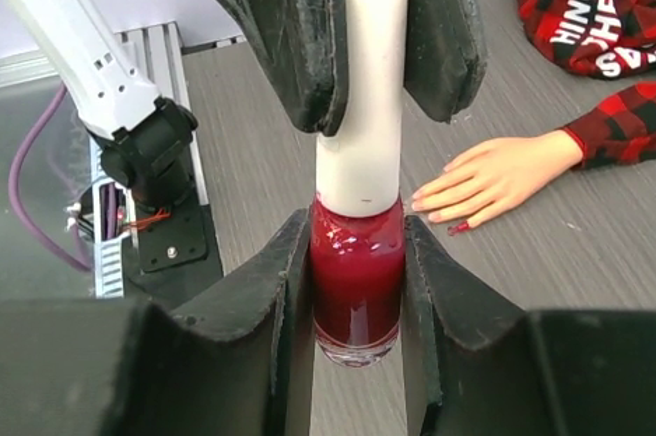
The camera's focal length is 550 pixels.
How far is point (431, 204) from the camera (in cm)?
60.5
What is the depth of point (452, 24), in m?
0.08
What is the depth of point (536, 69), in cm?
75.1
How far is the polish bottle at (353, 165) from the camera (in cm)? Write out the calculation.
Physical size ≈ 1.6 cm
Opposite edges: (316, 165), (398, 166)
Size in the image = √((398 − 316)² + (166 − 165)²) = 82 px
Depth = focal length × physical size / size in the image = 550 × 1.6 / 82 = 10.7 cm
